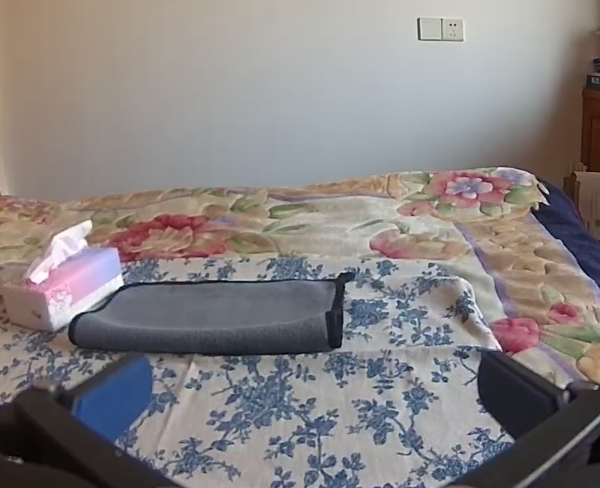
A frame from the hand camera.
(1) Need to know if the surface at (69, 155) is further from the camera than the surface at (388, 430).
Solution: yes
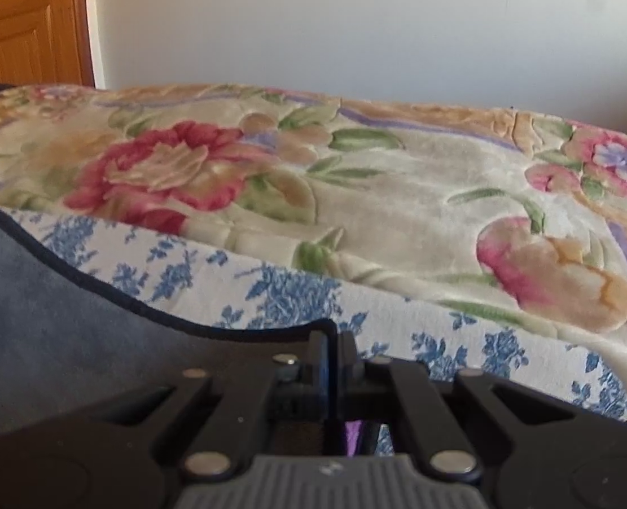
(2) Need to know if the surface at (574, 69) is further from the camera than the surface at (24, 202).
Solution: yes
